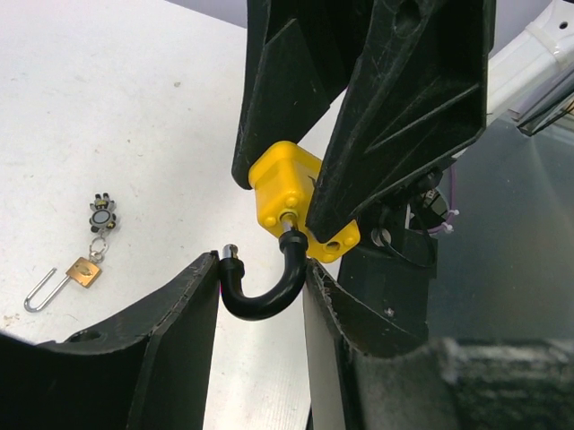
Q: What's the distance to the surface at column 365, row 245 from the camera position? Use a full sentence.
A: The camera sees the surface at column 365, row 245 at a depth of 54.9 cm.
Q: how much behind the surface at column 92, row 110 is the surface at column 549, row 103
Use a full sentence.
A: Behind the surface at column 92, row 110, at a greater camera distance, sits the surface at column 549, row 103, by 15.1 cm.
Q: Find the depth of the surface at column 497, row 247. Use a full sentence.
A: The camera sees the surface at column 497, row 247 at a depth of 60.8 cm.
Q: I want to know how far the surface at column 347, row 116 is from the camera. Use a full sentence.
A: The depth of the surface at column 347, row 116 is 12.9 cm.
Q: I need the actual distance from the surface at column 92, row 110 to the surface at column 365, row 245, not the on-screen one. Use a full sentence.
A: The surface at column 92, row 110 and the surface at column 365, row 245 are 44.0 cm apart.
Q: Estimate the distance between the camera and the surface at column 82, row 164. Use a full sentence.
A: From where the picture was taken, the surface at column 82, row 164 is about 51.5 cm away.
Q: Estimate the distance that separates the surface at column 82, row 164 and the surface at column 549, row 103. Use a full sentence.
A: Measured in 3D, the distance from the surface at column 82, row 164 to the surface at column 549, row 103 is 78.4 cm.
